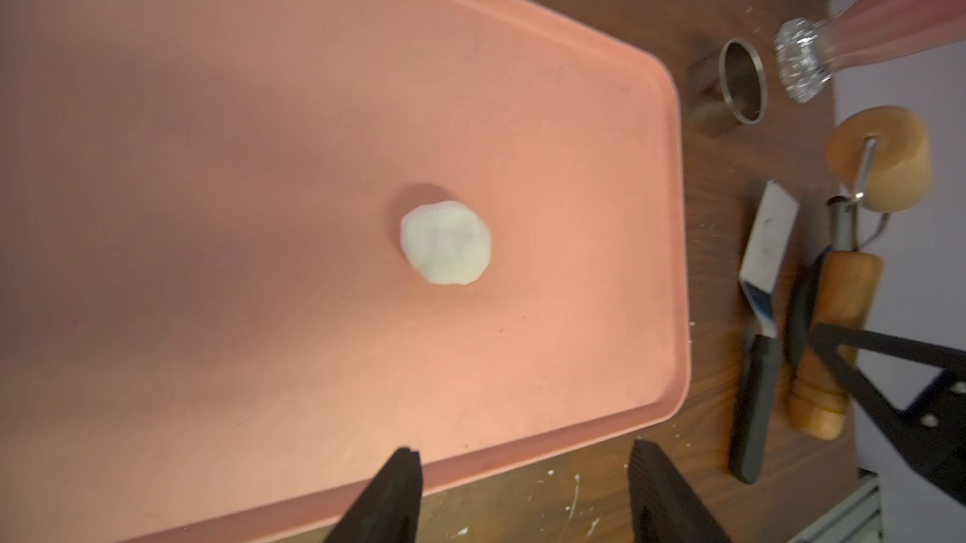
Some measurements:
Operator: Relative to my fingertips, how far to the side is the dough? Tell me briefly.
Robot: 3.2 cm to the left, more or less.
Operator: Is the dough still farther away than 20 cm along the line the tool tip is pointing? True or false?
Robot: false
